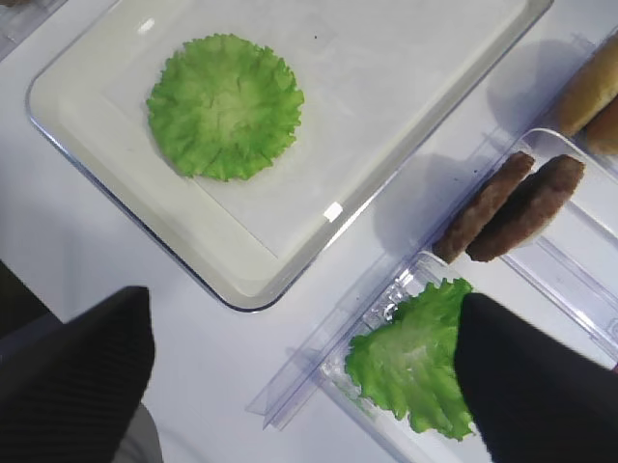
1. How wide does the hand have to open to take the lettuce at (x=226, y=100)? (in m) Leave out the unit.
0.112
2. How far is the tray at (x=380, y=71) from me, looking through this camera? (in m) Leave out the unit.
0.384
3. distance camera the lettuce at (x=226, y=100)
(in m) Leave out the unit.
0.362
